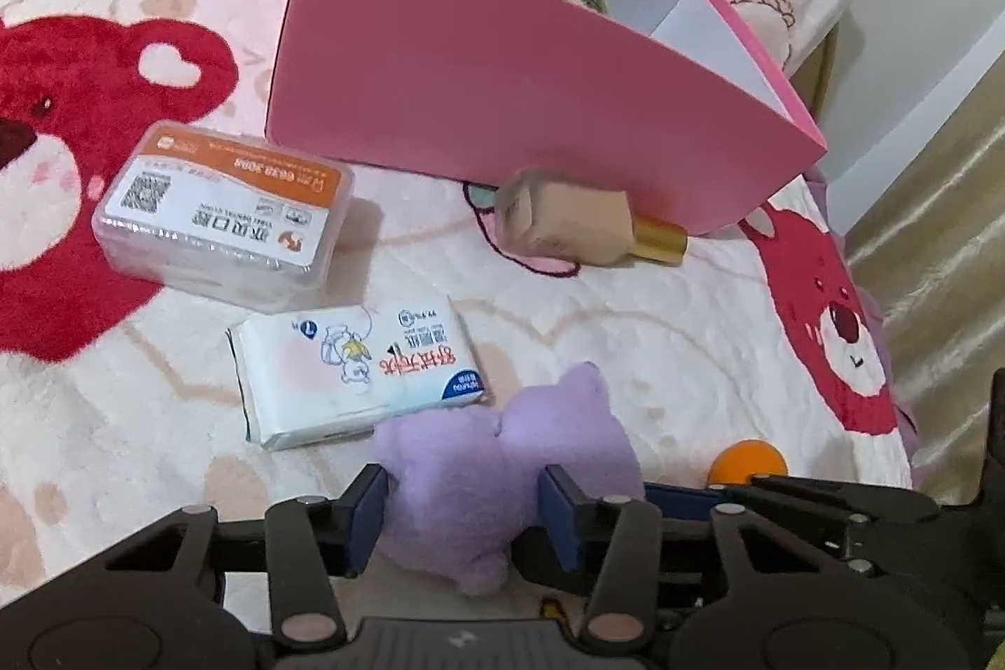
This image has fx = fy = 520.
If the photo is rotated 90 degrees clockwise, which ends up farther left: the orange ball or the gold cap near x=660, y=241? the orange ball
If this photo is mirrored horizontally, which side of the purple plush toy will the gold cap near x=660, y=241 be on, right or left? left
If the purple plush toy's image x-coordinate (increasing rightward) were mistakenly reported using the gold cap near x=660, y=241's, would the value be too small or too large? too large
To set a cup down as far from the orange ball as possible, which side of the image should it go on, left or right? left
